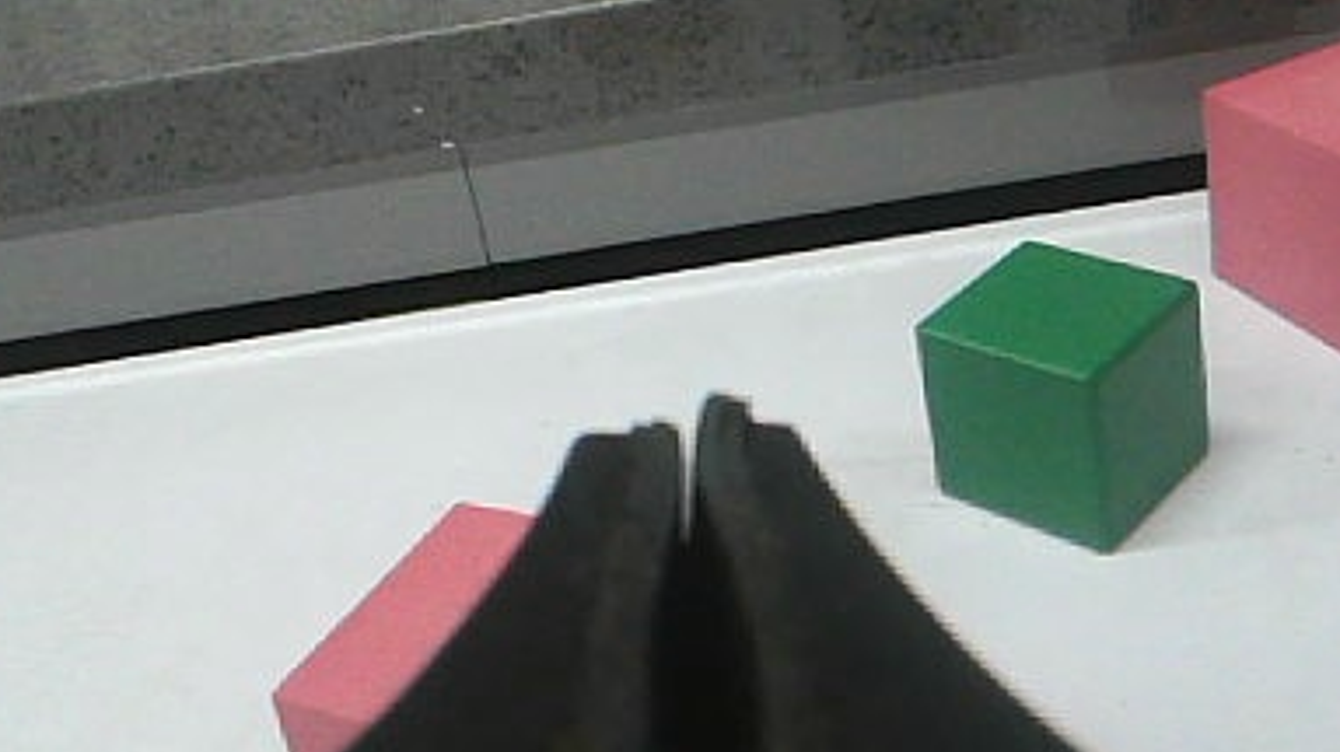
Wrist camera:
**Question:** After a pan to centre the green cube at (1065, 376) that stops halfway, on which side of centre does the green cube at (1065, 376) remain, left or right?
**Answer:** right

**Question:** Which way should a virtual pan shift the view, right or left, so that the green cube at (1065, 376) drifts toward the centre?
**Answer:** right

